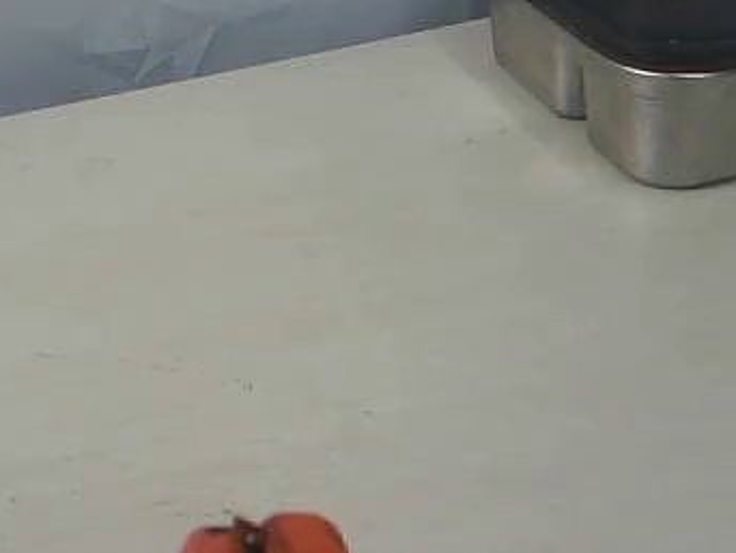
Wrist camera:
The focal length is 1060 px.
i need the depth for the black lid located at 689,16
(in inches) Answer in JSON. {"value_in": 18.5}
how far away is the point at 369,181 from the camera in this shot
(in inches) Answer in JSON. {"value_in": 20.7}
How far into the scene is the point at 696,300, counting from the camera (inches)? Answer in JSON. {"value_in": 17.0}
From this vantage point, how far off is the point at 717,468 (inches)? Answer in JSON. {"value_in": 14.0}
